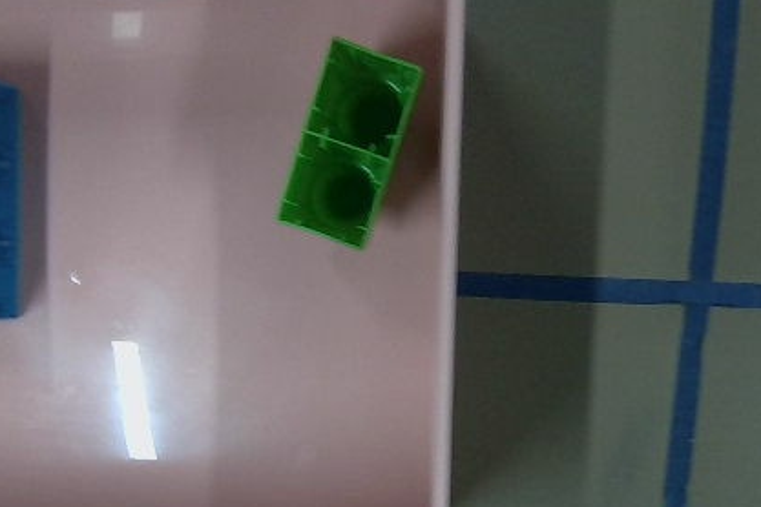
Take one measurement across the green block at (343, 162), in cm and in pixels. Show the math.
Real span ≈ 6.4 cm
Opposite edges: (320, 234), (379, 55)
Apparent span = √((379 - 320)² + (234 - 55)²) = 188 px
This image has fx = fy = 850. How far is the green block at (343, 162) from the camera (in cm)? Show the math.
Distance from the camera = focal length × real span / apparent span = 850 × 6.4 / 188 = 28.9 cm
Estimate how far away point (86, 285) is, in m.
0.353
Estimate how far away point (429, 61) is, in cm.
33.0
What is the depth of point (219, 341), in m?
0.352
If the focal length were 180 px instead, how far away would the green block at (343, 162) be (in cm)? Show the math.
Distance from the camera = focal length × real span / apparent span = 180 × 6.4 / 188 = 6.1 cm
